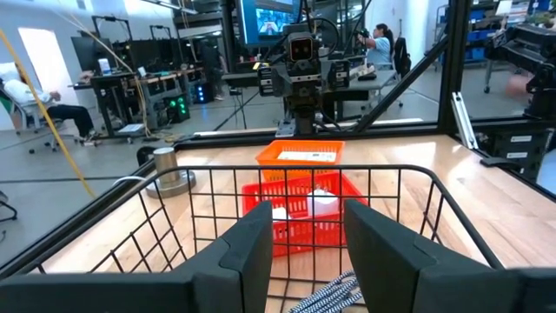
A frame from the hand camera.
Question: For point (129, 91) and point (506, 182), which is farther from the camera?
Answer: That would be point (129, 91).

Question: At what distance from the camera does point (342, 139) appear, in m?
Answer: About 0.759m.

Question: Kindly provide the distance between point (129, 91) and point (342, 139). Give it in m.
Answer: About 4.564m, straight-line.

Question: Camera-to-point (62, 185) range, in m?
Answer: 3.047m from the camera.

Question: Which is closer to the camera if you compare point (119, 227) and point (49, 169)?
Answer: Point (119, 227) is closest.

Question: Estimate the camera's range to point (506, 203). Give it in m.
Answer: About 0.414m from the camera.

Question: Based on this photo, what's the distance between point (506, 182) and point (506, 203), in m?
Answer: I get 0.080m.

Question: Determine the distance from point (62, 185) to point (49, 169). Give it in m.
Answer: approx 0.724m

